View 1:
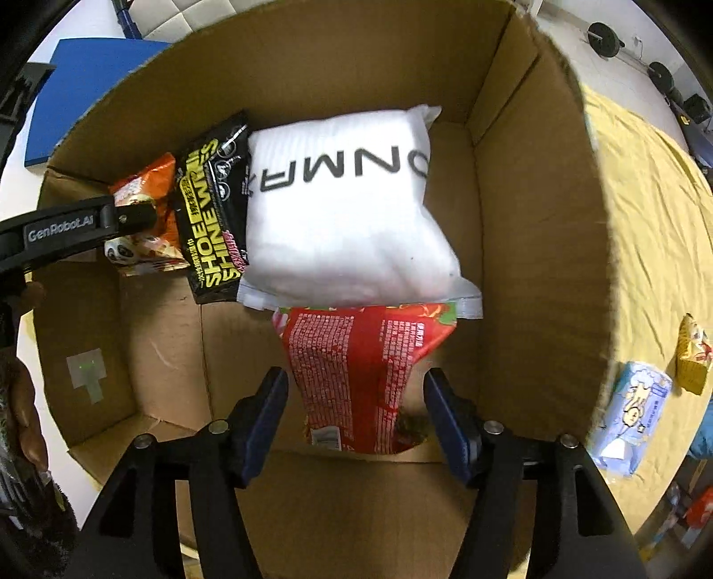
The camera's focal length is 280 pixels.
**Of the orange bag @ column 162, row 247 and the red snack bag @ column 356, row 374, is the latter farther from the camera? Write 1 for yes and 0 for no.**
0

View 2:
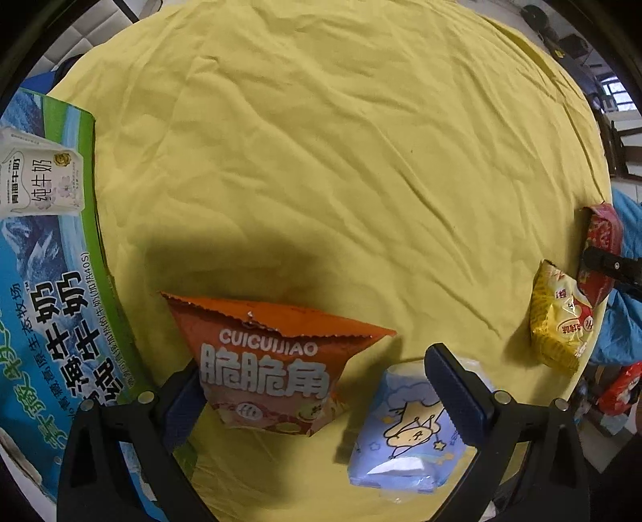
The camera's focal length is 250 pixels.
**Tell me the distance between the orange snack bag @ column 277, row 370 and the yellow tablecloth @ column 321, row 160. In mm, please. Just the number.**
79

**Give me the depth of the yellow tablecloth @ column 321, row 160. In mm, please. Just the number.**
90

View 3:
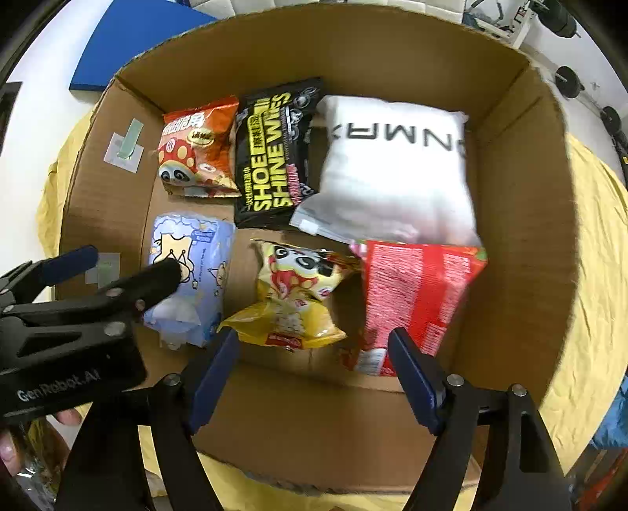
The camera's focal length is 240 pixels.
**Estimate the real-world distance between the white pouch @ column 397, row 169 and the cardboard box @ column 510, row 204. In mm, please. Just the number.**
107

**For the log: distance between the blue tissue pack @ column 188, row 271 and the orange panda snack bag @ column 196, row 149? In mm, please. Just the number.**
81

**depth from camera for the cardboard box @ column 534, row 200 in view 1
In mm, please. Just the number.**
88

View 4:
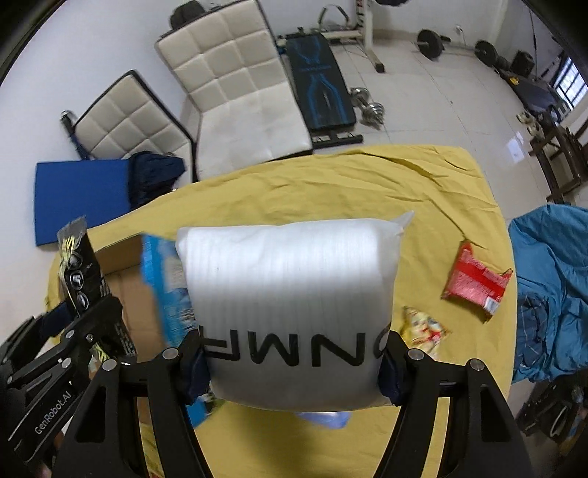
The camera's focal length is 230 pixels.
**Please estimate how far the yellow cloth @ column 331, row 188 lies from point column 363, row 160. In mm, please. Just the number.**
71

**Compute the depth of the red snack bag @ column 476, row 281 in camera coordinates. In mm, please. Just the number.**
219

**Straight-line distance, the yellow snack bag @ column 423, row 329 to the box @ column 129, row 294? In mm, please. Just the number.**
485

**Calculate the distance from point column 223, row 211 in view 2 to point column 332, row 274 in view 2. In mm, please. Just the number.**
52

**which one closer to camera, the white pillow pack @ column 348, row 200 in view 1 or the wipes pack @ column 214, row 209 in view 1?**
white pillow pack

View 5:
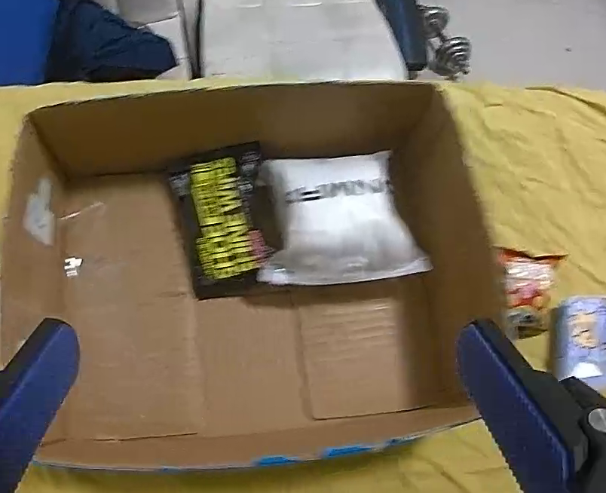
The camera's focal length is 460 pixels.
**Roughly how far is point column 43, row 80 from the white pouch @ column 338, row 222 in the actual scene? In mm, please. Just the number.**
675

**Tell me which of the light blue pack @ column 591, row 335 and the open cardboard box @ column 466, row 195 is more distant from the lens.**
light blue pack

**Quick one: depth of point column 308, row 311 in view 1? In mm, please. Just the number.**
125

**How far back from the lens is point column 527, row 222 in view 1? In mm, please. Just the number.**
97

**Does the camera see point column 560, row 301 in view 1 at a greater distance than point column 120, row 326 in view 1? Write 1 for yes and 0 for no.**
0

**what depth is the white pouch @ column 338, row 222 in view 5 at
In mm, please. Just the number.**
351

